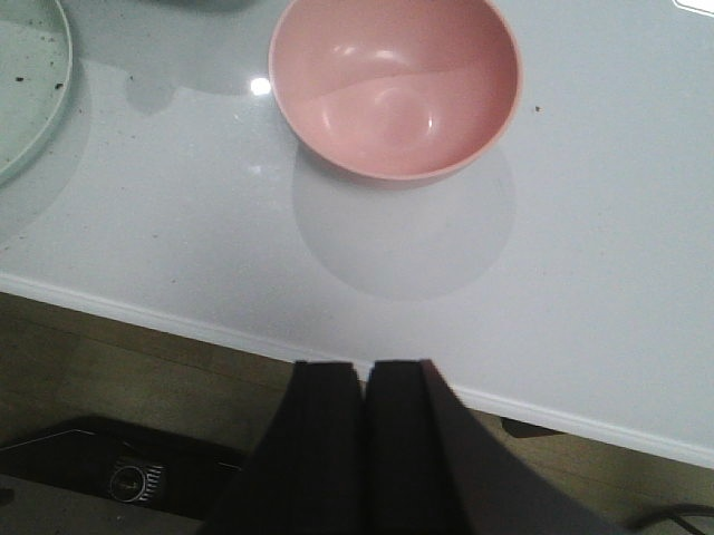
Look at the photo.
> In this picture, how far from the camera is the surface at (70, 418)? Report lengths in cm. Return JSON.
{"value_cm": 103.0}
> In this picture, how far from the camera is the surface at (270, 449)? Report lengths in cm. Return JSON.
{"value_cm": 8.1}
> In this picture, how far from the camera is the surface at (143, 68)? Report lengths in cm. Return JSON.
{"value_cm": 34.9}
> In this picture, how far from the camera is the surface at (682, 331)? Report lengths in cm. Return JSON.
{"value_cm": 32.1}
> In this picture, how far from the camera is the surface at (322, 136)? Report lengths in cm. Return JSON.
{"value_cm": 32.3}
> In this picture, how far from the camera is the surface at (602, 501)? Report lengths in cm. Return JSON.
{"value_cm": 104.2}
